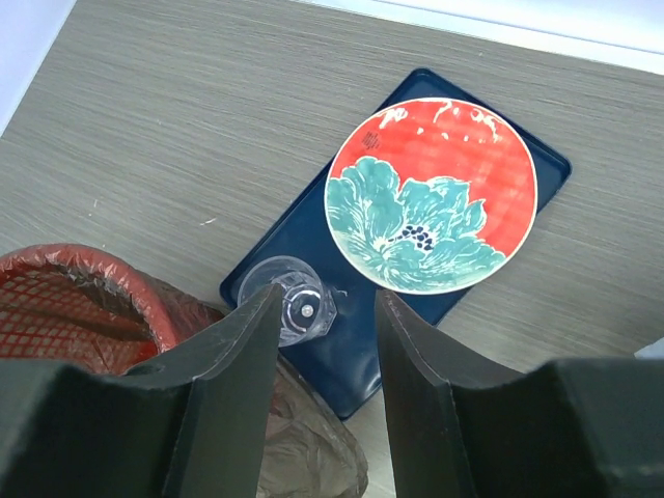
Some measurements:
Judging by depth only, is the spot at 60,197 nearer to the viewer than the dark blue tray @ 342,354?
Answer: no
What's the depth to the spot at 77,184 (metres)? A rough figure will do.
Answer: 0.59m
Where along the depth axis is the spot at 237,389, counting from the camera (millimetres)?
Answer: 86mm
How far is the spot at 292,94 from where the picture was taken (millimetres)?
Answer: 526mm
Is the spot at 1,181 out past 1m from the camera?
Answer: no
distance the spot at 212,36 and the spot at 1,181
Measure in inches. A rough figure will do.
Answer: 16in
